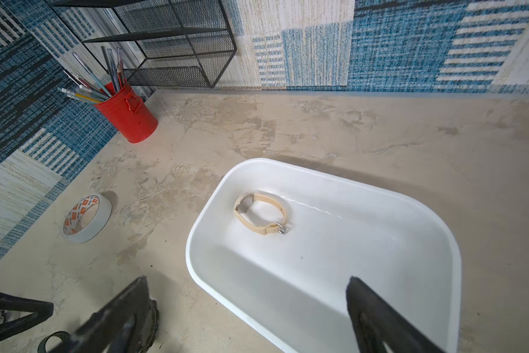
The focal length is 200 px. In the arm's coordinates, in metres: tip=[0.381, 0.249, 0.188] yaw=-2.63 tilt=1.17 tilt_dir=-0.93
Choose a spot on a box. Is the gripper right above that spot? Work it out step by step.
Box: pixel (212, 214)
Going straight down, the gripper lands at: (293, 328)
Gap right in the picture ≈ -0.085 m
Gap up in the picture ≈ 0.116 m
Picture right, in the arm's axes = (cos(yaw), sin(yaw)) = (cos(-2.63), sin(-2.63)) = (-0.872, -0.490)
Picture up, in the arm's axes = (-sin(yaw), cos(yaw)) = (0.490, -0.872)
Move = gap right × picture right + gap up × picture up = -0.085 × (-0.872, -0.490) + 0.116 × (0.490, -0.872) = (0.131, -0.060) m
New position = tip + move = (0.381, 0.249) + (0.131, -0.060) = (0.512, 0.189) m
Length of the move = √(0.131² + (-0.060)²) = 0.144 m
Lined up (within 0.02 m)? 0.144 ≥ 0.02, so no
